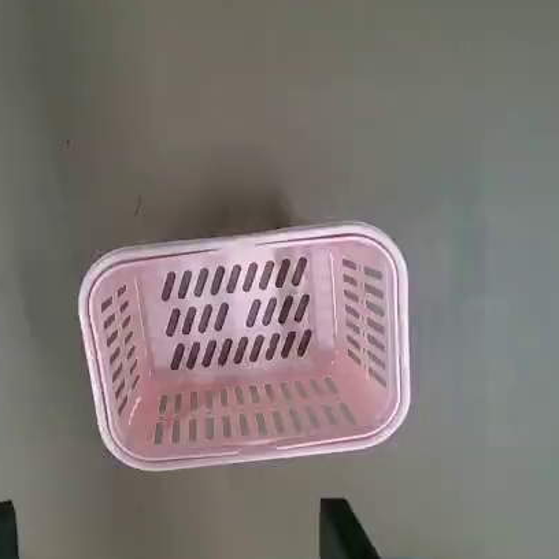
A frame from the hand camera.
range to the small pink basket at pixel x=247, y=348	61.2 centimetres
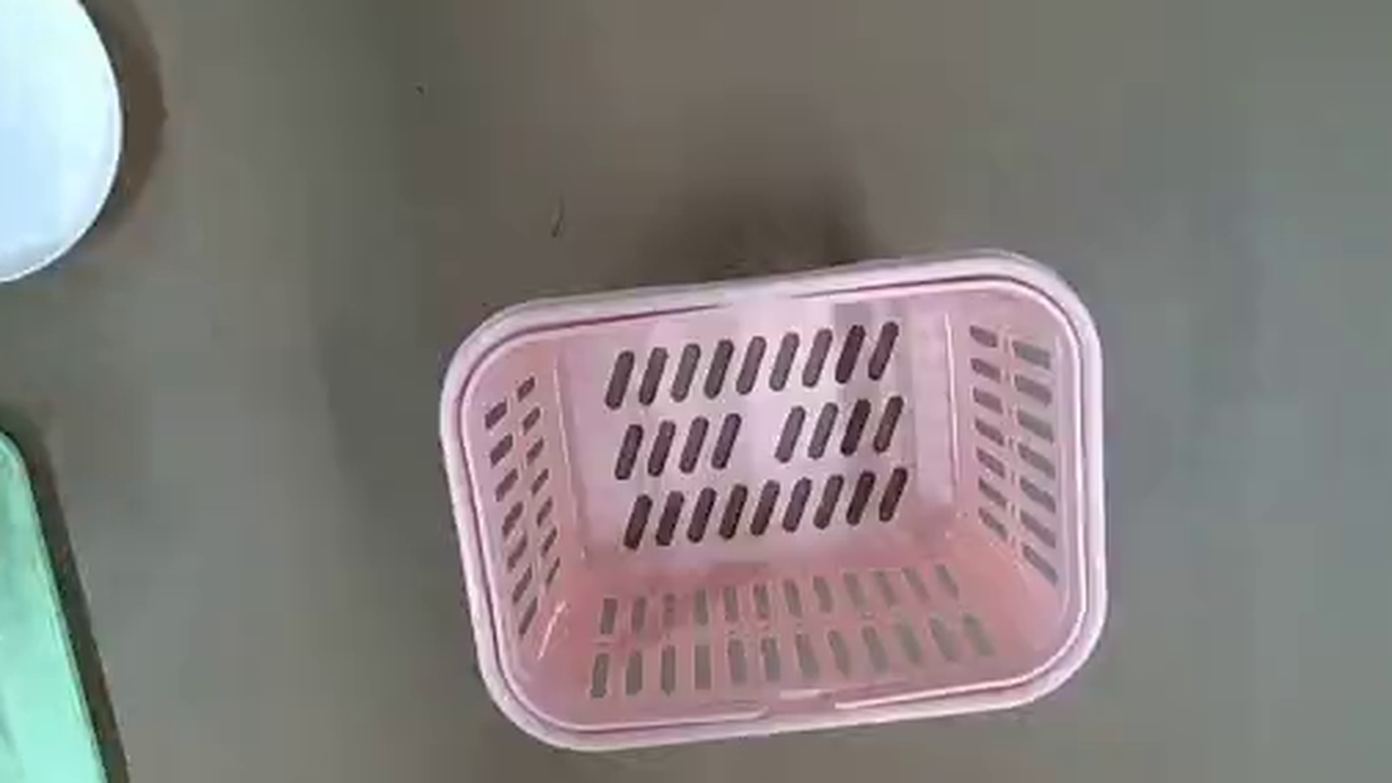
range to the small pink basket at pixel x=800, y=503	61.2 centimetres
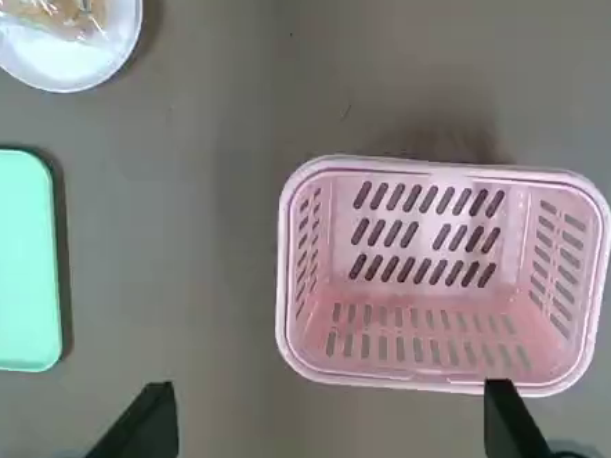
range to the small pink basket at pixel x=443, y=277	60.9 centimetres
